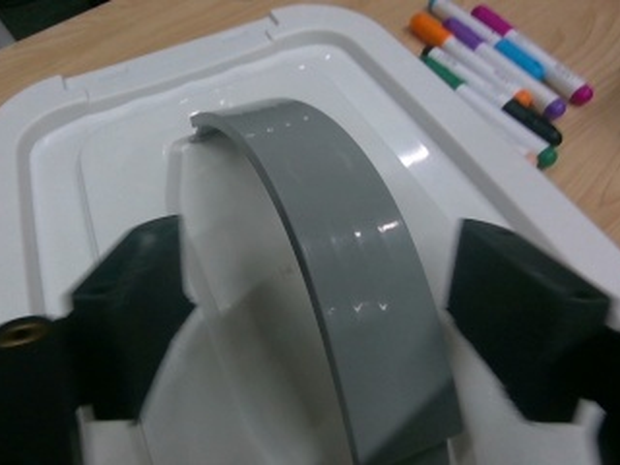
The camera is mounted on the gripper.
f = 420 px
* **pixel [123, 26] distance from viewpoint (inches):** 16.1
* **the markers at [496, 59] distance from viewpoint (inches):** 13.9
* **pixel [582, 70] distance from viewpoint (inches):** 14.4
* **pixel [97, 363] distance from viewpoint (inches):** 2.6
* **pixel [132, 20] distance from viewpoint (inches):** 16.3
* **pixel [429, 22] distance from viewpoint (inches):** 14.9
